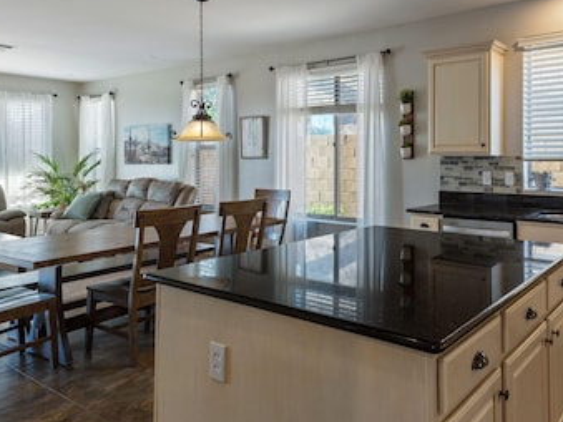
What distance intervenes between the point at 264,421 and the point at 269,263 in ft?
1.93

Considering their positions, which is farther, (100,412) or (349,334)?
(100,412)

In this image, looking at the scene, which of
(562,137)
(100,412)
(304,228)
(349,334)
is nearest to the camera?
(349,334)

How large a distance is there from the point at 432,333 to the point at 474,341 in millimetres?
215

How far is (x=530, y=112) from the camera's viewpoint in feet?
11.3

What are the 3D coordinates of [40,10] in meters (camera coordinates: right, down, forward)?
(-2.06, -1.78, 4.49)

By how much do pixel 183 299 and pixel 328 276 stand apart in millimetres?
478

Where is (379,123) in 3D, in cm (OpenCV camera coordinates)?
(96, -85, 442)

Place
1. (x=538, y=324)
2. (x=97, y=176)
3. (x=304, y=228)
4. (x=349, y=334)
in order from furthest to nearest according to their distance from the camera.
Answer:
(x=97, y=176) > (x=304, y=228) > (x=538, y=324) > (x=349, y=334)

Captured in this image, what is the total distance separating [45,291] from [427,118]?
10.3 feet

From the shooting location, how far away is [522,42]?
11.0 ft

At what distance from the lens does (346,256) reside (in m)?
1.98

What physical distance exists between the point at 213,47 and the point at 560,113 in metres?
3.92

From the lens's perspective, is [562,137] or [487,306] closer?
[487,306]

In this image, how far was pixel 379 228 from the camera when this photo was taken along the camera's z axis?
104 inches

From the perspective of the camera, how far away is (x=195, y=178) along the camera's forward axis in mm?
6643

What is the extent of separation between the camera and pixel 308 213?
5296 mm

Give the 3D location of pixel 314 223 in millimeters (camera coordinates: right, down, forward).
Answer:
(395, 124, 5233)

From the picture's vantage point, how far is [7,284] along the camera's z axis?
383 centimetres

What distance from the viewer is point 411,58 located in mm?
4175

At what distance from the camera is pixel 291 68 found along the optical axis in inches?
205

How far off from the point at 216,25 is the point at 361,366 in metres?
4.16

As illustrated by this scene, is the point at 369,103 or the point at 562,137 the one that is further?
the point at 369,103
